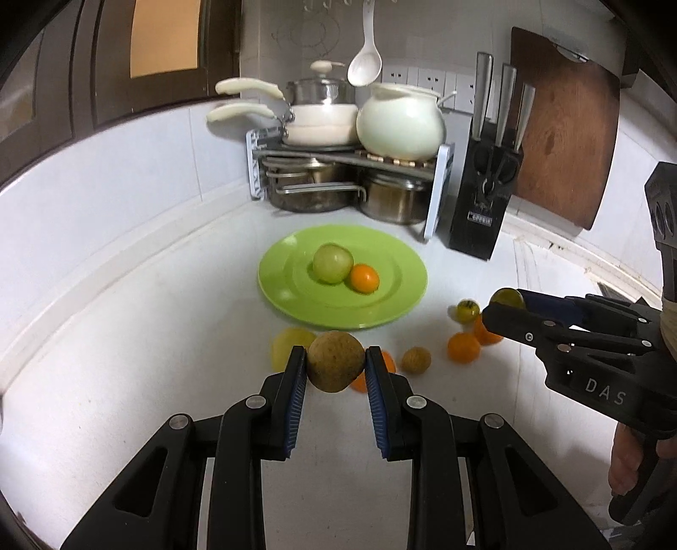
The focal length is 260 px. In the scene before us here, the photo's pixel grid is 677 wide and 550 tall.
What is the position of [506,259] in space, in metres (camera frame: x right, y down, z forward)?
(0.319, -0.051, 0.408)

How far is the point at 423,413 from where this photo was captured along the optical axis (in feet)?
0.231

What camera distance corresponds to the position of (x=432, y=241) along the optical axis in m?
0.439

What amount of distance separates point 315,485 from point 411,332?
0.186 m

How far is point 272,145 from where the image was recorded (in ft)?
1.564

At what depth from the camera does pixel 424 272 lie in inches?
13.03

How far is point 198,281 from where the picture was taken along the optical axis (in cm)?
33.7

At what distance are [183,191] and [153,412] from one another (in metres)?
0.400

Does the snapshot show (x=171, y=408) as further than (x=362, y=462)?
Yes

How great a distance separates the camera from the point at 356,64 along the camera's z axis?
0.367m

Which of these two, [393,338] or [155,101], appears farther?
[155,101]

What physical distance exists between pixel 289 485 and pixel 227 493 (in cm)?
15.3

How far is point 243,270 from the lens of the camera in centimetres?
35.9

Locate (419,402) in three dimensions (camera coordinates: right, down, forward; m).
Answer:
(0.027, 0.038, 0.076)

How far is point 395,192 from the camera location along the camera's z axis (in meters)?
0.438

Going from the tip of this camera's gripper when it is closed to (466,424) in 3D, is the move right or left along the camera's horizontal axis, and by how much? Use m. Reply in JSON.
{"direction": "right", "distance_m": 0.043}

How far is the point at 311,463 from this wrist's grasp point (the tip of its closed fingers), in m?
0.111

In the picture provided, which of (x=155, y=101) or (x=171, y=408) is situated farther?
(x=155, y=101)

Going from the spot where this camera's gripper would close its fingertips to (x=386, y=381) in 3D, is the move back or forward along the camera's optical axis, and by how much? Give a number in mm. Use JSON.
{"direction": "back", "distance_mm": 40}

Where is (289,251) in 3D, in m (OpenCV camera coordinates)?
(-0.067, -0.051, 0.373)

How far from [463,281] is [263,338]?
0.939 ft

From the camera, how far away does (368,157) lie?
15.57 inches

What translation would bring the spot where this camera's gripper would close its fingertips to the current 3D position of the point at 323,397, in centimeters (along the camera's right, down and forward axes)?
(-1.0, 6.3, 8.7)

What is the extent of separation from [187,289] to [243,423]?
317 mm

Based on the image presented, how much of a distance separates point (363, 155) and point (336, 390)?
40.5 centimetres

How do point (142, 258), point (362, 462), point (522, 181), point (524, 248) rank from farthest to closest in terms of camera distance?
1. point (524, 248)
2. point (522, 181)
3. point (142, 258)
4. point (362, 462)

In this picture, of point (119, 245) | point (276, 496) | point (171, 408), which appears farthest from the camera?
point (119, 245)
